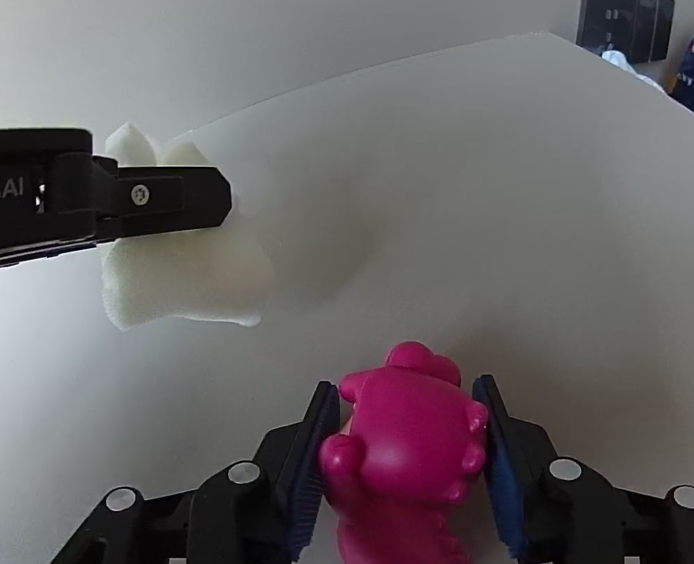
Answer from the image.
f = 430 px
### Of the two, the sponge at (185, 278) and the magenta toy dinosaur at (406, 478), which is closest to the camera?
The magenta toy dinosaur.

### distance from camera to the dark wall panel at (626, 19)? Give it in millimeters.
302 mm.

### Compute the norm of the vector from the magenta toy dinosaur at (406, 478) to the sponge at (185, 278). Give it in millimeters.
77 mm.

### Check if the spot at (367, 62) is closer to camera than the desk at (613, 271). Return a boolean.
False

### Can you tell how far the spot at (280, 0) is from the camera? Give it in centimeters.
22.4 cm.

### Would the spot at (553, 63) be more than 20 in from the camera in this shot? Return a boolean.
False

